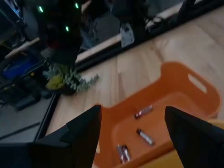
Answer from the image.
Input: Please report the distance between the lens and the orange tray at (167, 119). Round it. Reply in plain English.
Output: Along the camera's viewing axis, the orange tray at (167, 119) is 0.10 m out.
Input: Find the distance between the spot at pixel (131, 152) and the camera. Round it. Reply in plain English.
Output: The range from the camera to the spot at pixel (131, 152) is 0.28 m.
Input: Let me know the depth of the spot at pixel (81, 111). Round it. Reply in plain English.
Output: Measured from the camera, the spot at pixel (81, 111) is 0.45 m away.
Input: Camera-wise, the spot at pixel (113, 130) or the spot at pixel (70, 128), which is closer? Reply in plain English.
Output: Between the spot at pixel (113, 130) and the spot at pixel (70, 128), the one that comes first in depth is the spot at pixel (70, 128).
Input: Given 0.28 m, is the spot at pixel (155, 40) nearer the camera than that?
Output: No.
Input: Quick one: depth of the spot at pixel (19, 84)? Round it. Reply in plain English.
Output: Relative to the camera, the spot at pixel (19, 84) sits at a depth of 2.47 m.
